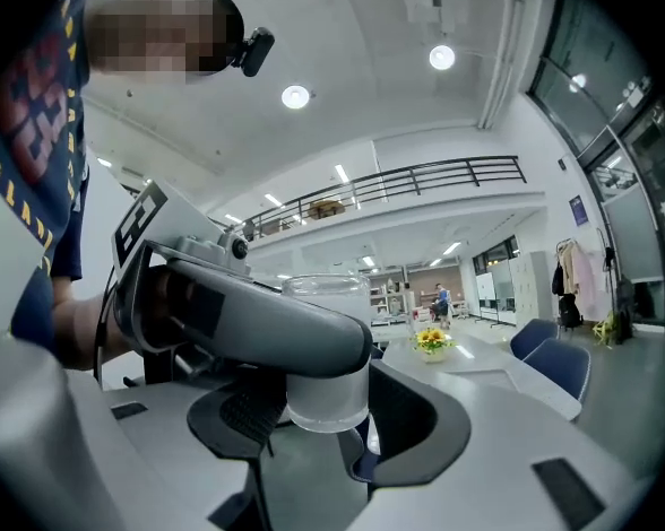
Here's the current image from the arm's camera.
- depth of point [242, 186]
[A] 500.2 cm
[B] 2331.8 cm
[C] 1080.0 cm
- A
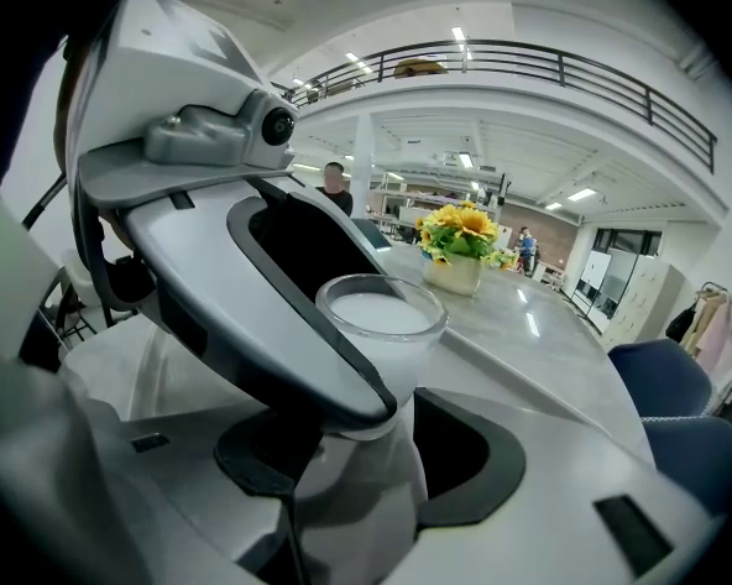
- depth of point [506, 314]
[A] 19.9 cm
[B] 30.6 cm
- B
